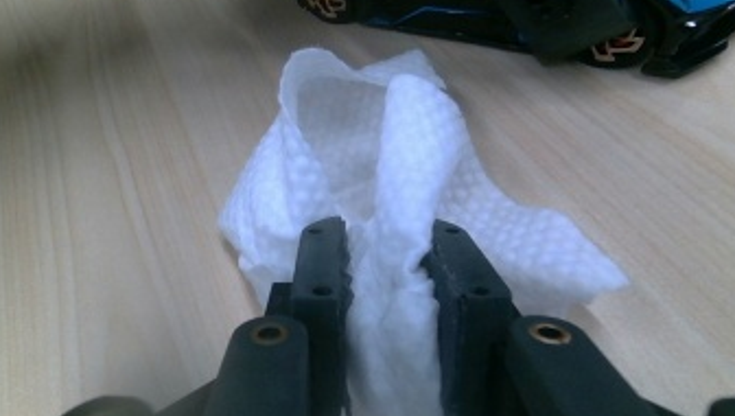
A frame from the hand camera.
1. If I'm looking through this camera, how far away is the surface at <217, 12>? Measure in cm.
19.7 cm
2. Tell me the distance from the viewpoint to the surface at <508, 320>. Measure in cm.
7.1 cm
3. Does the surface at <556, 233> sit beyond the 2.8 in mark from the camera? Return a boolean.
true
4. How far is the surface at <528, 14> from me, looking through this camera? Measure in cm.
12.7 cm
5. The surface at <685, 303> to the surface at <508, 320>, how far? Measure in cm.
5.8 cm
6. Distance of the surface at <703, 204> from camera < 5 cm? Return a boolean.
false
